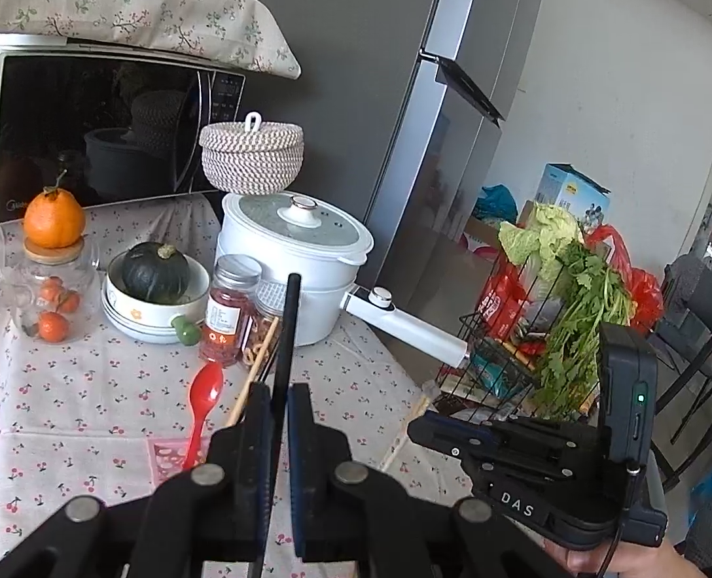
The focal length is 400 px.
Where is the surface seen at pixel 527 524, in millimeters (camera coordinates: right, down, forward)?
(93, 115, 164)

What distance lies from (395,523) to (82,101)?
60.1cm

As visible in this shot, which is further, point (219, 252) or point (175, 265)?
point (219, 252)

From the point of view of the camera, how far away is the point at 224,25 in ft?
1.743

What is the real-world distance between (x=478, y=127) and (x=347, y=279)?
725 millimetres

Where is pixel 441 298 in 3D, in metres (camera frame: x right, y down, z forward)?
(0.408, 0.043, 1.890)

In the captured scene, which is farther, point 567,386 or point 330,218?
point 330,218

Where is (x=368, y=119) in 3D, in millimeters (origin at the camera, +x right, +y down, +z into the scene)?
(35, -339, 765)

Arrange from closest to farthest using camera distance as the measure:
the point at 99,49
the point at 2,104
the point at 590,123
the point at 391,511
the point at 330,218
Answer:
the point at 391,511 → the point at 2,104 → the point at 99,49 → the point at 330,218 → the point at 590,123

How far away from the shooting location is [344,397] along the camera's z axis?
1.859ft

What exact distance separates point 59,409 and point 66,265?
7.09 inches

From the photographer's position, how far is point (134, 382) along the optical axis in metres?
0.431

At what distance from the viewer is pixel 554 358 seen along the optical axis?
49.1 cm

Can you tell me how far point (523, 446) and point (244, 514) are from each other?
0.750 ft

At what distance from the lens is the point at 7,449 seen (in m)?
0.269

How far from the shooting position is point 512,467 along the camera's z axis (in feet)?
0.671

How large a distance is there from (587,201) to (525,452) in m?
1.304

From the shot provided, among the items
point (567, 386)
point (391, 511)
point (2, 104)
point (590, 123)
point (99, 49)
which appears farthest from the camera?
point (590, 123)

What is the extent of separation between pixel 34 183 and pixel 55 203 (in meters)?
0.115

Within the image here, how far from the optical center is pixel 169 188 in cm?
65.5

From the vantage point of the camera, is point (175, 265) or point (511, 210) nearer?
point (175, 265)

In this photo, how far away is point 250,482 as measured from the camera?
0.074m

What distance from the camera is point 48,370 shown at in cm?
37.6
